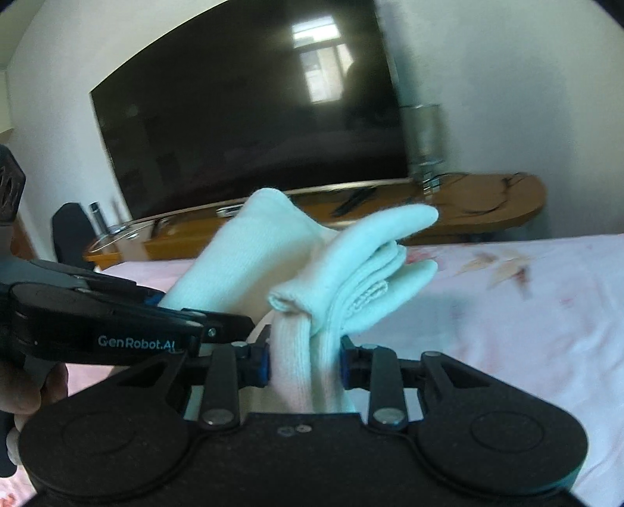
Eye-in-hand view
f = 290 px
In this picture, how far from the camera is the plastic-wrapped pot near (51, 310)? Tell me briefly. No plastic-wrapped pot in view, so I can't say.
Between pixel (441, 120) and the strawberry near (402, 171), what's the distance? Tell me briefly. I can't see the strawberry here.
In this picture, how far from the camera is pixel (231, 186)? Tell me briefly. In this image, the depth of pixel (231, 186) is roughly 94.5cm.
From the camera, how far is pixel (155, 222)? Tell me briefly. The scene depth at pixel (155, 222) is 119.9cm.
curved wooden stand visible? yes
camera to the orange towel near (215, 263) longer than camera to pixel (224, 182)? I can't answer that: there isn't an orange towel in the photo.
